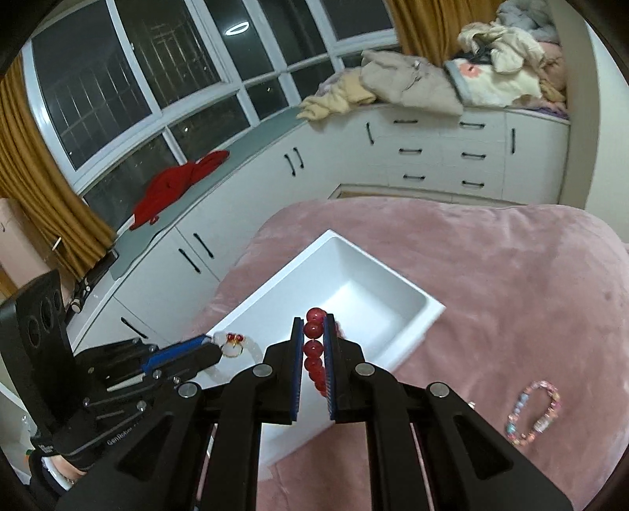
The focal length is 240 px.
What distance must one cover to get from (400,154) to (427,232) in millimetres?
1051

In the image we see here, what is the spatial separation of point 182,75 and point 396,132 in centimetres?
142.8

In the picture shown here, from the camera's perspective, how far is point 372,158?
1329 millimetres

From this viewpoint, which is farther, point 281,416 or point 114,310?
point 114,310

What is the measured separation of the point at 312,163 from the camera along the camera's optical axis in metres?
1.335

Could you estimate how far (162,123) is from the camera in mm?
1074

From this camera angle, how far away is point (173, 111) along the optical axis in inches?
43.53

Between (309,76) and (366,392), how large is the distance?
2.263m

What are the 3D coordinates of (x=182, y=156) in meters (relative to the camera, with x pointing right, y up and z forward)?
(-0.835, 0.667, 1.272)

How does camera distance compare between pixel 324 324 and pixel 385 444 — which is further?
pixel 324 324

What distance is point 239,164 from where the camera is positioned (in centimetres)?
95.8

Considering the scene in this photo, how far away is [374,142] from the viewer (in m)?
1.233

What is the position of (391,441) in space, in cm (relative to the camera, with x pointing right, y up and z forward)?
(2.1, -4.9, 5.0)

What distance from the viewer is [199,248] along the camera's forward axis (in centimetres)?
88.5

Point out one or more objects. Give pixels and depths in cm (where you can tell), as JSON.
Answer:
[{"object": "white box", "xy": [354, 290], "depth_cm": 37.1}, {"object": "red bead bracelet", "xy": [314, 347]}, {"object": "pale translucent beads", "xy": [239, 346]}, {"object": "pink blanket", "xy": [510, 283], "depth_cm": 25.7}, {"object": "pastel bracelet", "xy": [534, 413]}]

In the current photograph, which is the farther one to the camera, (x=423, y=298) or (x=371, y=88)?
(x=371, y=88)

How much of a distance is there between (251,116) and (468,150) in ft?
5.000

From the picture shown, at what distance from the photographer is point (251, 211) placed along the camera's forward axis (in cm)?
106.3
